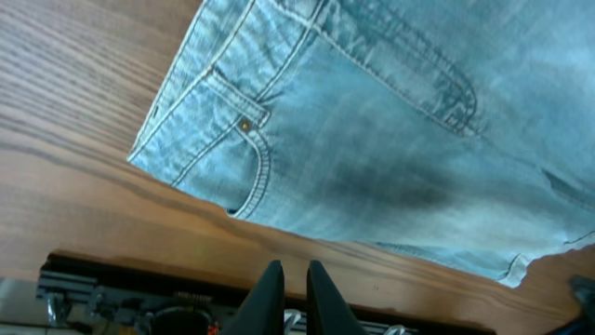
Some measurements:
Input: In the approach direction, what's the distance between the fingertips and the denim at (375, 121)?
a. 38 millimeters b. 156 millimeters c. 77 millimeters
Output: b. 156 millimeters
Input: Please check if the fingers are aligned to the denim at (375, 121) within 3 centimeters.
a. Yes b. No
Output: b. No
